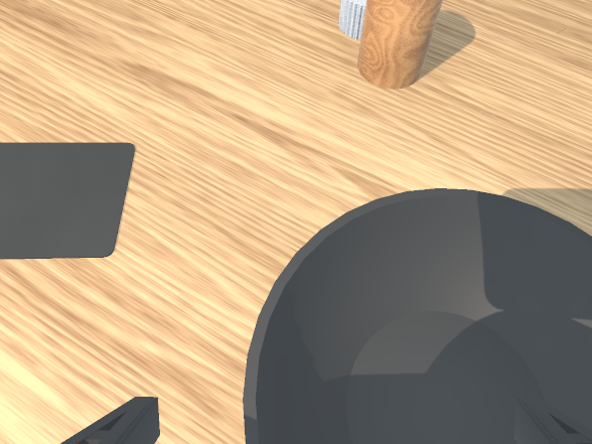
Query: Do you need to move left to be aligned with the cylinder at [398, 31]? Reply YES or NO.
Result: NO
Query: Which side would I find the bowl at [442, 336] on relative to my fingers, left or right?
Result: The side of the gripper that the bowl at [442, 336] is on is the right.
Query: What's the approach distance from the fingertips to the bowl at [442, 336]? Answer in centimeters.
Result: Moving straight along its axis, the tool tip reaches the level of the bowl at [442, 336] after 5.4 centimeters.
